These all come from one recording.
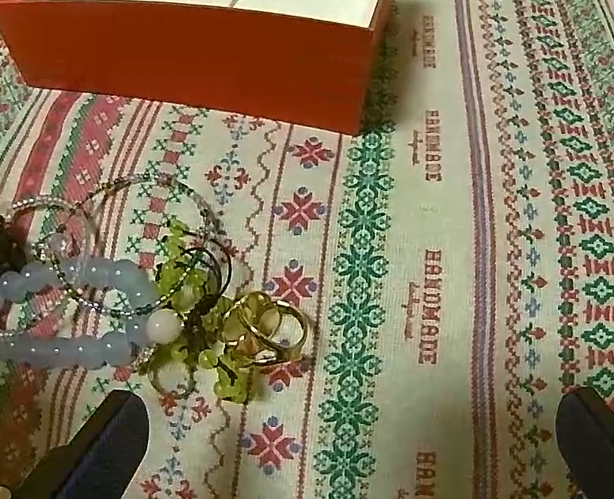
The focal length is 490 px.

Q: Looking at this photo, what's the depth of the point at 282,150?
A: That's 19.5 centimeters.
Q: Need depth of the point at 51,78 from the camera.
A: That's 21.1 centimeters.
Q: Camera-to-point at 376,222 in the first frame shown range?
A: The point at 376,222 in the first frame shown sits about 17.8 centimeters away.
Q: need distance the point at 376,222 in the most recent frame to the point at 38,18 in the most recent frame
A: Around 17.1 centimeters.
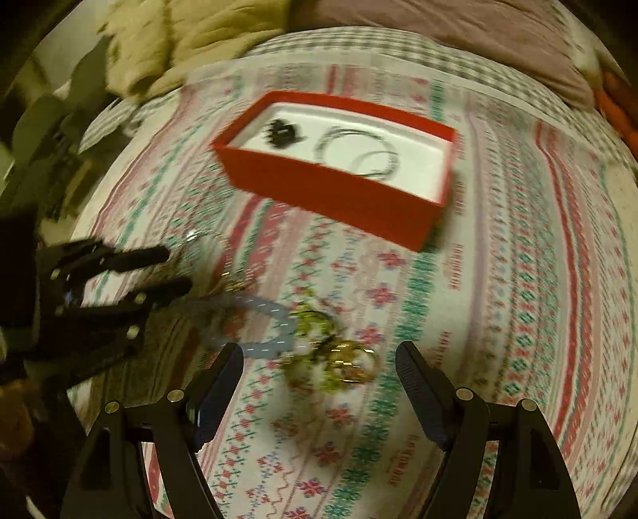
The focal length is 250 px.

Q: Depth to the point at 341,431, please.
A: I'd say 13.6 centimeters.
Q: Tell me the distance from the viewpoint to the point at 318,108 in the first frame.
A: Its depth is about 19.1 centimeters.
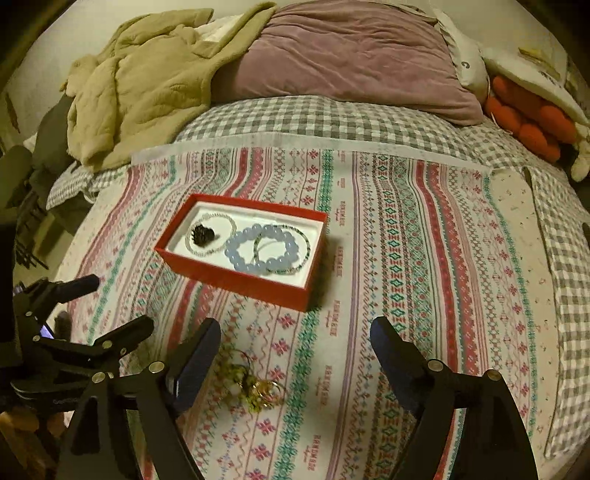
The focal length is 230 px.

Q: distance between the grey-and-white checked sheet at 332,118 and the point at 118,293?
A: The distance is about 48.2 centimeters.
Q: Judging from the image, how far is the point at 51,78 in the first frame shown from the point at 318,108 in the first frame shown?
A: About 13.8 centimeters.
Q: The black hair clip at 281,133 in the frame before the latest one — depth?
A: It's roughly 17.1 centimeters from the lens.
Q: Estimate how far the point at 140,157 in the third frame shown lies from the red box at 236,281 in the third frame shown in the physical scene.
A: They're about 42.8 centimeters apart.
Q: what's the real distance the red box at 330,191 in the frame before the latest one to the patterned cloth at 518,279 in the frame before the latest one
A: Straight line: 16.1 centimeters.
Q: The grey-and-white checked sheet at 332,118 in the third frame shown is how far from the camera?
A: I'd say 38.3 centimeters.
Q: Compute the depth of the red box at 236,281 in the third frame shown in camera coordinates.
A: Depth: 21.7 centimeters.
